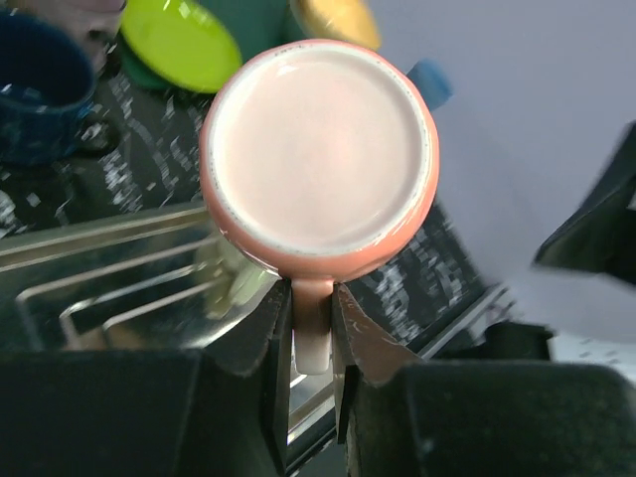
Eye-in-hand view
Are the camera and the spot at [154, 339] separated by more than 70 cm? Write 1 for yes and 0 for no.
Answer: 0
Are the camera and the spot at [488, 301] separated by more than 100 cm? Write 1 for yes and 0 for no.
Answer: 0
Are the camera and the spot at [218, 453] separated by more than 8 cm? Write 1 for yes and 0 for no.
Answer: 0
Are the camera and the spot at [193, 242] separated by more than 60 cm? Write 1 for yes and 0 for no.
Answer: 0
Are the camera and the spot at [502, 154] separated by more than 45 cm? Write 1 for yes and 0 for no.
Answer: 1
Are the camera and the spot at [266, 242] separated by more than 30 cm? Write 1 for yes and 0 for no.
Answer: 0
